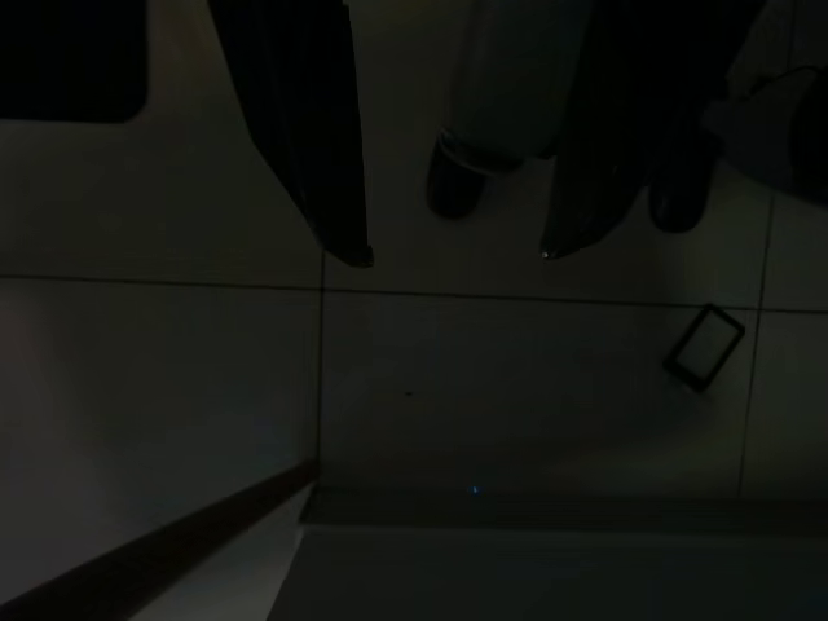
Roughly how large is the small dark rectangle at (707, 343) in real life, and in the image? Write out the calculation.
Real size ≈ 10.7 cm
Endpoints: (682, 380), (728, 314)
Size in the image = sqrt((728 - 682)^2 + (380 - 314)^2) = 80 px
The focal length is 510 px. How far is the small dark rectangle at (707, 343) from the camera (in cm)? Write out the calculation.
Depth = focal length * real size / size in the image = 510 * 10.7 / 80 = 68.2 cm
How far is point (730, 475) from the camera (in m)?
0.706
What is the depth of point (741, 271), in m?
0.681
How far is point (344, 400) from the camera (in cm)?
70.4
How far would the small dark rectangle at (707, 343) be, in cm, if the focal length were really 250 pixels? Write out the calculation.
Depth = focal length * real size / size in the image = 250 * 10.7 / 80 = 33.4 cm
